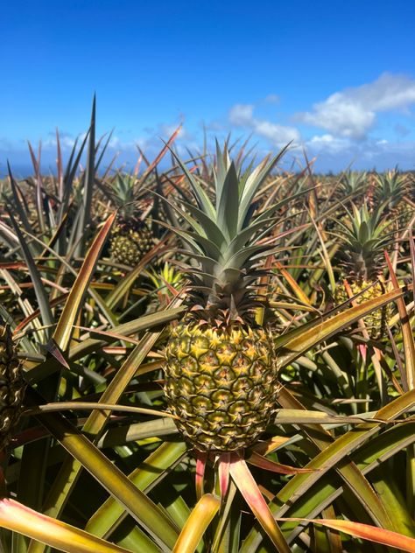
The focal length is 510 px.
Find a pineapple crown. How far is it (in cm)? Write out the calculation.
Position in the image: (226, 236)
Opposite edges: (215, 320), (226, 145)
Size in the image = √((226 - 215)² + (320 - 145)²) = 175 px
Real size ≈ 19.3 cm
Distance from the camera = focal length × real size / size in the image = 510 × 19.3 / 175 = 56.2 cm
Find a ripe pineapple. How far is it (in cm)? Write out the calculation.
Position in the image: (222, 318)
Opposite edges: (217, 451), (225, 147)
Size in the image = √((225 - 217)² + (451 - 147)²) = 304 px
Real size ≈ 32.4 cm
Distance from the camera = focal length × real size / size in the image = 510 × 32.4 / 304 = 54.4 cm
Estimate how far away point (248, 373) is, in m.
0.525
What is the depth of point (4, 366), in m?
0.469
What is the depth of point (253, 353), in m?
0.531
